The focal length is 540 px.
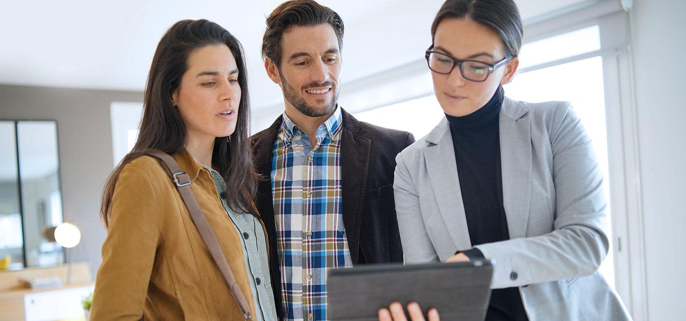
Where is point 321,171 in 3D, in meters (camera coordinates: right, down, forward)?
(-0.08, 0.04, 2.01)

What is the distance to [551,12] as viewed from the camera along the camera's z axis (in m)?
3.79

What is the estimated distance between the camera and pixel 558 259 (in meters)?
1.18

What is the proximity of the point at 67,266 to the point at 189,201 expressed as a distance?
6.46m

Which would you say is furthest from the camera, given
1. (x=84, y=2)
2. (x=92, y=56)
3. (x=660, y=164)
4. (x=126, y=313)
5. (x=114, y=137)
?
(x=114, y=137)

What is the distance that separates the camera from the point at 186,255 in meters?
1.48

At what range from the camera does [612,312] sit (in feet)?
4.29

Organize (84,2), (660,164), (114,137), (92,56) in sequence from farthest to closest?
(114,137) → (92,56) → (84,2) → (660,164)

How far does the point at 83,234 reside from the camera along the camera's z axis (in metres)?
7.55

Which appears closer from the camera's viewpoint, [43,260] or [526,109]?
[526,109]

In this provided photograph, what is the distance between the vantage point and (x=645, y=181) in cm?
323

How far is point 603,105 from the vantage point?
12.0 feet

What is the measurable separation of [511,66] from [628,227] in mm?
2563

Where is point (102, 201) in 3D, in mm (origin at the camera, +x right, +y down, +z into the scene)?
(-726, 123, 1615)

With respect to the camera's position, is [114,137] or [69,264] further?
[114,137]

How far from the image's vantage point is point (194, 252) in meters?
1.51

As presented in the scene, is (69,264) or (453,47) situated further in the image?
(69,264)

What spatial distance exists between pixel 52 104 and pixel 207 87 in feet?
22.4

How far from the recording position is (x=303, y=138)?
2086mm

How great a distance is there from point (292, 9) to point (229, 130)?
61 centimetres

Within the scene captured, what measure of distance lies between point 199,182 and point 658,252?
2.74 metres

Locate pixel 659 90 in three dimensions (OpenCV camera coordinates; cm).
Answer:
(174, -39, 294)

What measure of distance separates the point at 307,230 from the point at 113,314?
2.50 feet
